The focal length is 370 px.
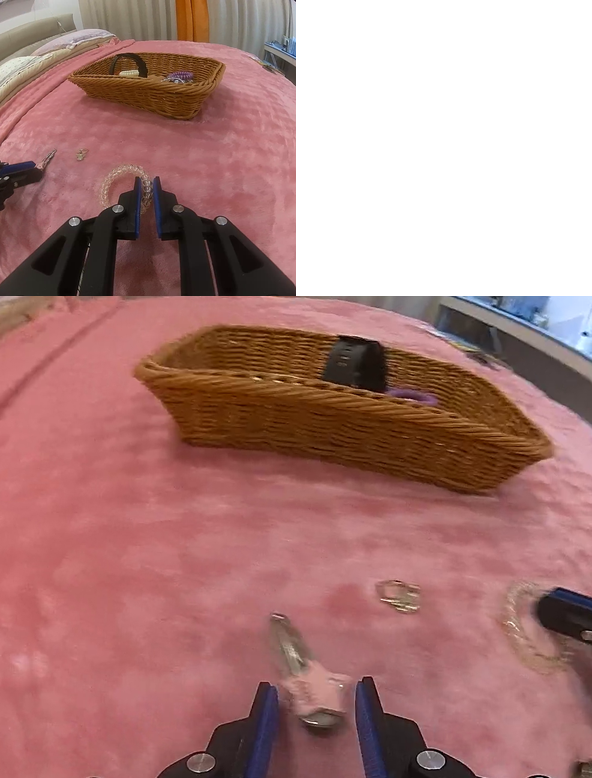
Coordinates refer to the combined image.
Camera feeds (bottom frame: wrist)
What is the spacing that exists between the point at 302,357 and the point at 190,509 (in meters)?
0.228

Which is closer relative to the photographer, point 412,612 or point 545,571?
point 412,612

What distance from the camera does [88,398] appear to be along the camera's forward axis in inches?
12.25

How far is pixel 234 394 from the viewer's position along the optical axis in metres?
0.206

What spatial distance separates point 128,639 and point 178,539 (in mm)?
60

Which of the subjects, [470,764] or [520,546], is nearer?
[470,764]

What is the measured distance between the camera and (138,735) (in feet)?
0.351

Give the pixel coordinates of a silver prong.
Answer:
(312, 693)

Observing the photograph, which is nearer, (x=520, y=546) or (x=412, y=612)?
(x=412, y=612)

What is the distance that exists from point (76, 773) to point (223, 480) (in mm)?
175

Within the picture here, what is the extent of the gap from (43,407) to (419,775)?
41.6 cm

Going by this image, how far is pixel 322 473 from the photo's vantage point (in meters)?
0.241

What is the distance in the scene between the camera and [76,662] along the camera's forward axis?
0.123m

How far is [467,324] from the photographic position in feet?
6.211

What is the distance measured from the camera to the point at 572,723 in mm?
124

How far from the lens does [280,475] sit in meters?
0.233

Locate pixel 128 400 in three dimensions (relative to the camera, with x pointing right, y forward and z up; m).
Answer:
(-0.155, 0.306, 0.132)

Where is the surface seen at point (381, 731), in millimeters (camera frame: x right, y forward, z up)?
(21, 81, -48)
